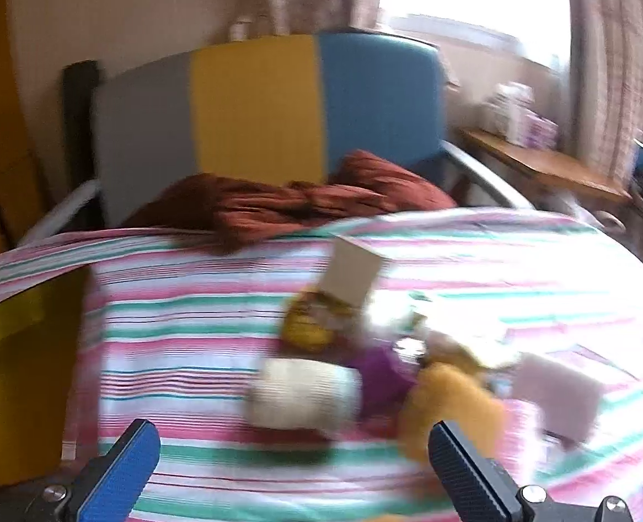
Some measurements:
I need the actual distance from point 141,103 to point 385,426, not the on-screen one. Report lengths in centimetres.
110.7 cm
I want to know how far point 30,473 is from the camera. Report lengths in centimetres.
16.6 cm
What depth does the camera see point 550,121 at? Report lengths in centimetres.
112.2 cm
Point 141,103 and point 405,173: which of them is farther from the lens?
point 141,103
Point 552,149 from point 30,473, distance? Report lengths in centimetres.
174.5 cm
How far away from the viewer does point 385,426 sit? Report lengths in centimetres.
23.2 cm
